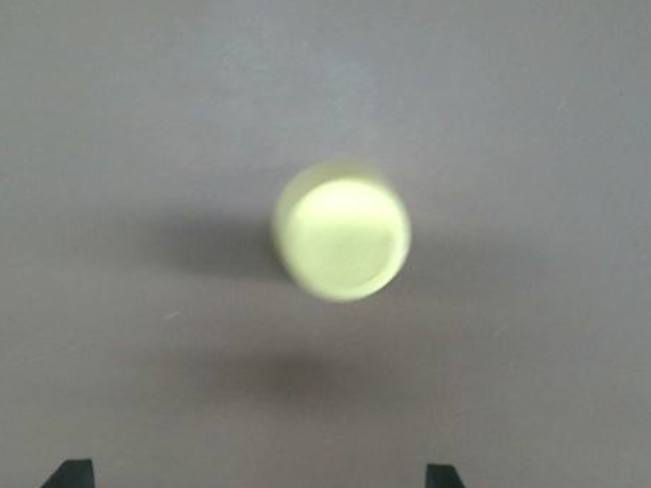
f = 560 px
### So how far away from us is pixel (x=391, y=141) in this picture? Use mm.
334

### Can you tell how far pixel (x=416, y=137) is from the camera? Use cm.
33.4

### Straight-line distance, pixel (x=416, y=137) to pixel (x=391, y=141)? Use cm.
1.5

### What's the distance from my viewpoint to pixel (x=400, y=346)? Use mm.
351

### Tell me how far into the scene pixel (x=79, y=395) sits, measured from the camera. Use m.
0.350

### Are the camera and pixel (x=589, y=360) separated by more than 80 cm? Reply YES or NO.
NO

